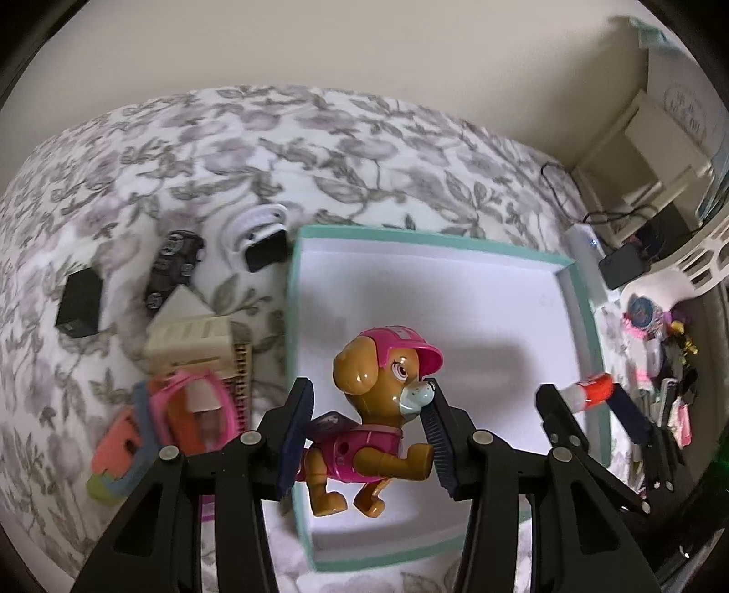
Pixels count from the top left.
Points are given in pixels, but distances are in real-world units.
The estimated distance from the point at (489, 101) to the point at (272, 454) is 0.550 metres.
The estimated distance from the point at (211, 455) to the point at (148, 266) is 0.196 metres.
The estimated distance from the point at (295, 176) to the point at (209, 256) is 0.111 metres.
In camera coordinates, the point at (489, 101) has a depth of 0.344 metres.
Comparing how far the point at (295, 176) and the point at (185, 368) are from the camera, the nearer is the point at (185, 368).
The point at (211, 455) is at a depth of 0.070 metres.
The estimated depth of the point at (209, 256) from the camera is 0.198 metres.
Seen from the camera, the point at (272, 454) lies at a depth of 0.071 metres.
